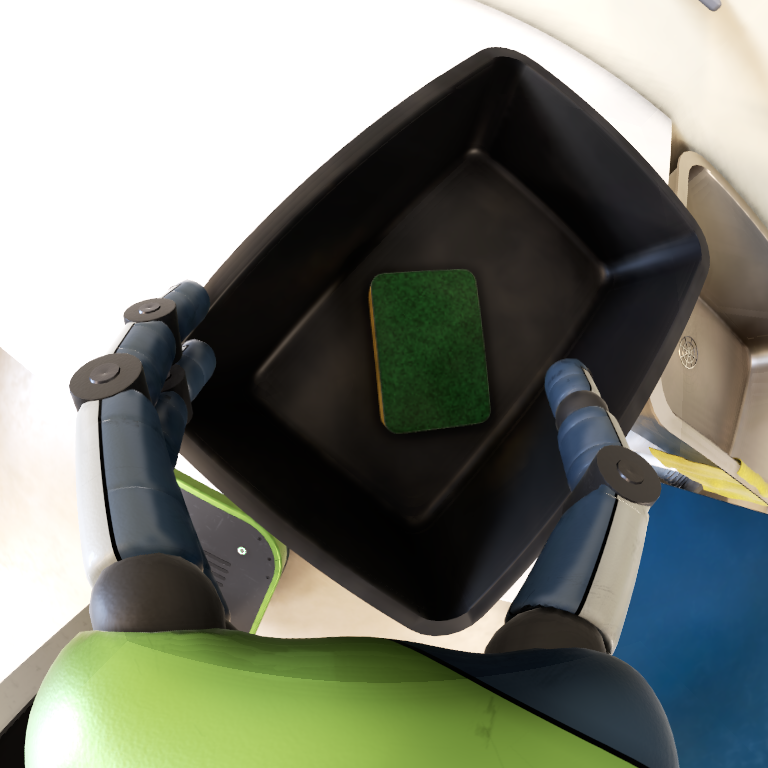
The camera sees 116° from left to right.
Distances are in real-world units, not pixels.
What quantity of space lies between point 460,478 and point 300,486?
11.4 cm

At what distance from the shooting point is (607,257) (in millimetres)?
254

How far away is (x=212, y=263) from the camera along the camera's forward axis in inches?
9.53

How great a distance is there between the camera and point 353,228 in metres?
0.211

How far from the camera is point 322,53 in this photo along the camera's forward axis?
0.817 feet

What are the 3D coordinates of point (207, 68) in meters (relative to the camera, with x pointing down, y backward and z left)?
(-0.292, -0.239, 0.163)

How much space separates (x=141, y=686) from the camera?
0.072 ft

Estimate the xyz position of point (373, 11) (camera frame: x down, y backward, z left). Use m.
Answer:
(-0.378, -0.254, 0.011)

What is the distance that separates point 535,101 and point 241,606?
102.6 cm

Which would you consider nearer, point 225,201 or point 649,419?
point 225,201

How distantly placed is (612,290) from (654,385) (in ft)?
0.364

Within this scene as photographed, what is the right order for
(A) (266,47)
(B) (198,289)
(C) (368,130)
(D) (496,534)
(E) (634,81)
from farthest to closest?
1. (E) (634,81)
2. (A) (266,47)
3. (D) (496,534)
4. (C) (368,130)
5. (B) (198,289)

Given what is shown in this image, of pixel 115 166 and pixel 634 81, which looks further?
pixel 634 81

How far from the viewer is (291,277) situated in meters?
0.193

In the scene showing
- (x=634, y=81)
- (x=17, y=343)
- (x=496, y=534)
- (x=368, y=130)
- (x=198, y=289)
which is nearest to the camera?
(x=198, y=289)

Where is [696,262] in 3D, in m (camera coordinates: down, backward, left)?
(-0.079, -0.180, -0.204)

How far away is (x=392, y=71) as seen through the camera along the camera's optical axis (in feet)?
0.836

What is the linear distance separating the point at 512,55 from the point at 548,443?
0.244m

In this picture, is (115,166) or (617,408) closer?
(617,408)

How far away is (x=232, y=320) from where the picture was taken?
17.3cm

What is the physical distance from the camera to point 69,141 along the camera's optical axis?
22.6 centimetres

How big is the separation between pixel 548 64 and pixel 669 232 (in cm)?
24.3

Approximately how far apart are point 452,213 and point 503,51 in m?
0.125
